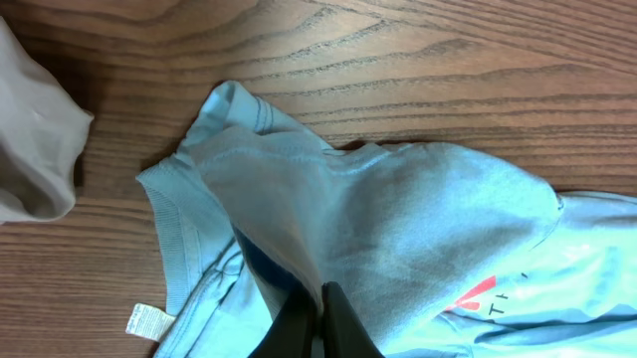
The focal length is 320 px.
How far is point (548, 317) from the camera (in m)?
0.257
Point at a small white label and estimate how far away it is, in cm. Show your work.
Pixel: (149, 324)
Endpoints: (131, 317), (167, 329)
Size in the image = sqrt((167 - 131)**2 + (329 - 317)**2) = 38 px
Physical size ~ 2.5 cm
Distance = focal length * physical size / size in the image = 320 * 2.5 / 38 = 21.1 cm
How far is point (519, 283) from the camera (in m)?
0.238
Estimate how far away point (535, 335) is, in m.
0.256
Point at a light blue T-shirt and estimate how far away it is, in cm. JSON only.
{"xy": [481, 265], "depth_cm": 20.7}
